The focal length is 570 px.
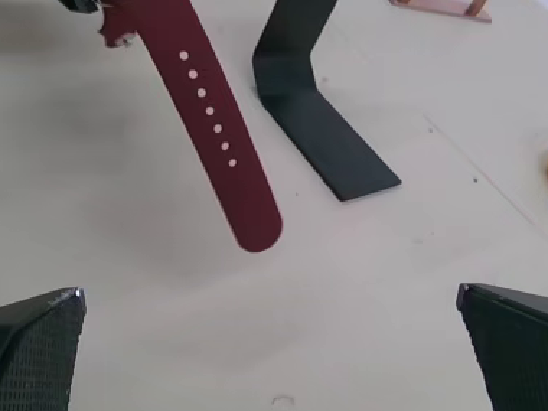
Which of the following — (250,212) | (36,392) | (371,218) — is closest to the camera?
(36,392)

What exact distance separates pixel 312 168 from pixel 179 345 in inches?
6.08

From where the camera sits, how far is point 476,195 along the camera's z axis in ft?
1.277

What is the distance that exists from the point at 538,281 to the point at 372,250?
113 mm

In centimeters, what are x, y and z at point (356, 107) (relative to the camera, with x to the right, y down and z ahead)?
(5.7, -6.8, 40.8)

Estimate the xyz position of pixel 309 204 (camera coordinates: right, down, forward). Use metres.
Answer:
(0.019, 0.000, 0.318)

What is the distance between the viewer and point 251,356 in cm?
23.4

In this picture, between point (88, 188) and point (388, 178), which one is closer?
point (88, 188)

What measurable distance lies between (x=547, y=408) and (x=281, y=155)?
0.884 ft

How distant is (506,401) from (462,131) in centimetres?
37.6

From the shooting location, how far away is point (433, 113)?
44.4 centimetres

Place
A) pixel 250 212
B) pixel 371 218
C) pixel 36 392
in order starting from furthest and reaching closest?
pixel 371 218
pixel 250 212
pixel 36 392

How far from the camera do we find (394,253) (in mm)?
317

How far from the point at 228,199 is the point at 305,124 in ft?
0.563

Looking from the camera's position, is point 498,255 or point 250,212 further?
point 498,255

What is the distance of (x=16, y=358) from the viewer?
68 millimetres

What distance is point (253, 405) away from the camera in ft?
0.718

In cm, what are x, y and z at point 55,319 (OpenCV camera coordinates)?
(-3.4, 1.8, 8.5)

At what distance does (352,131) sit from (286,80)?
5.6 centimetres

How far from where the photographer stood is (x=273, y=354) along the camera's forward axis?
23.9 cm

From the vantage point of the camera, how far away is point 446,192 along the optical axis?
37.8 cm

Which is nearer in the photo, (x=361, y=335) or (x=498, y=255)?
(x=361, y=335)

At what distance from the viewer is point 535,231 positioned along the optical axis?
0.385 meters
